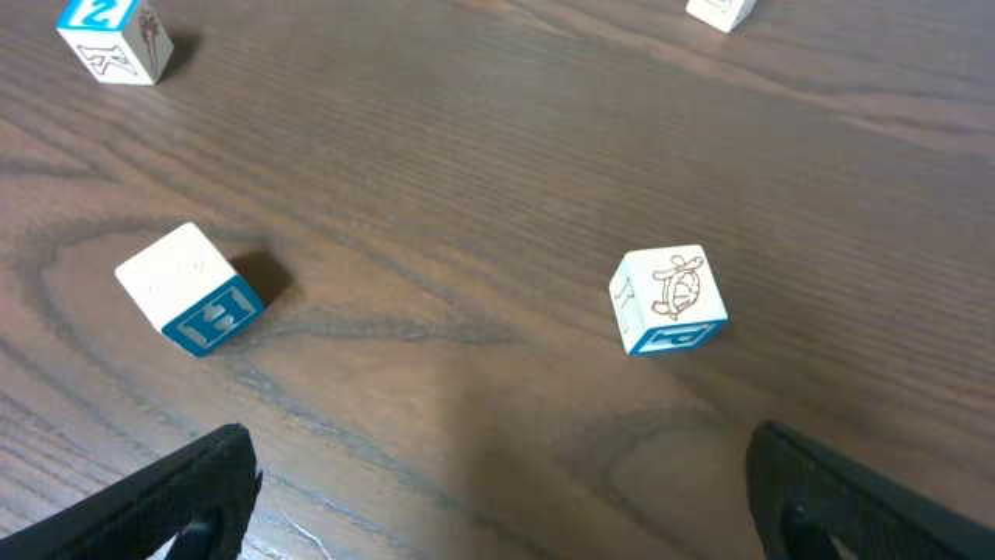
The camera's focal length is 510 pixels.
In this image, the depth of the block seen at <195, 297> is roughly 16.7 cm.
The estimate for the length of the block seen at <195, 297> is 4.1 cm.
